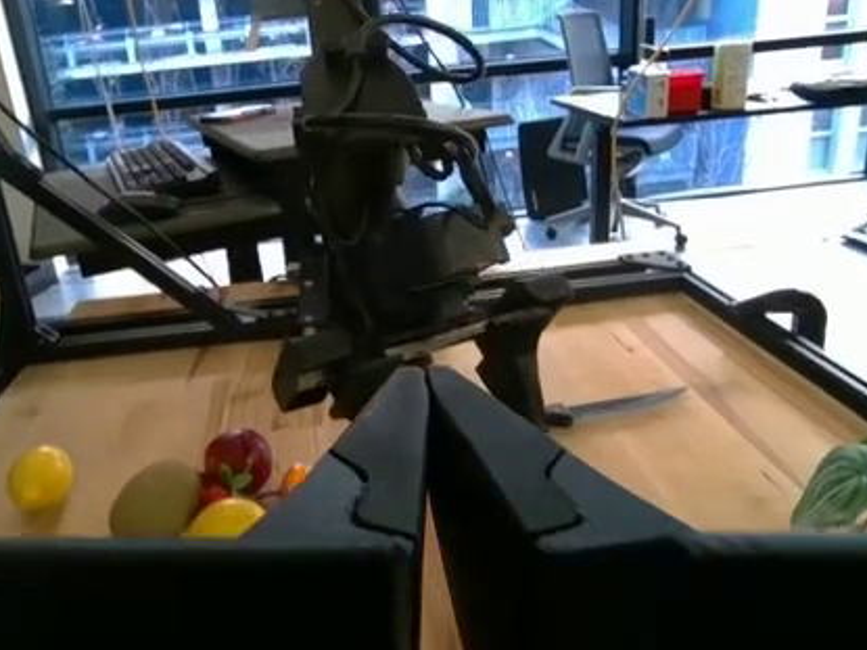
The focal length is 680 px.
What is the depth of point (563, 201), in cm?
339.1
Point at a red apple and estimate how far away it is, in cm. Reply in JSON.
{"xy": [237, 462], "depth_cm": 46.0}
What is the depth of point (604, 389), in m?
0.574
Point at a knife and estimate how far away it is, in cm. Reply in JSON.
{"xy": [560, 416], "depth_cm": 52.8}
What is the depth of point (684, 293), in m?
0.743
